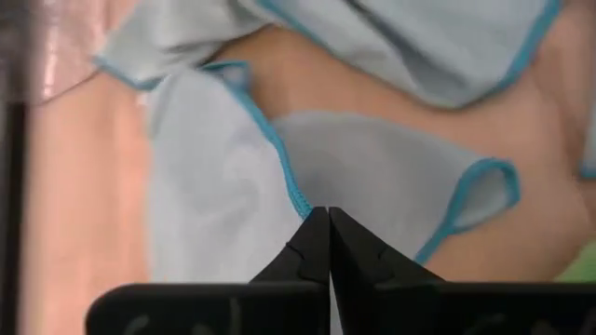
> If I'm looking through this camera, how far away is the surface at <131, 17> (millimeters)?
256 mm
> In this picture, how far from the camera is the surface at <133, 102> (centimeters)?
29.2 cm
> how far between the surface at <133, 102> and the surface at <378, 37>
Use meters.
0.240 m
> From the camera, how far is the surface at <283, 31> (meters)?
0.227 m
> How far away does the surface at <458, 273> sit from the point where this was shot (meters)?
0.158 m
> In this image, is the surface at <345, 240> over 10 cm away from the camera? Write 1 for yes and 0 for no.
0
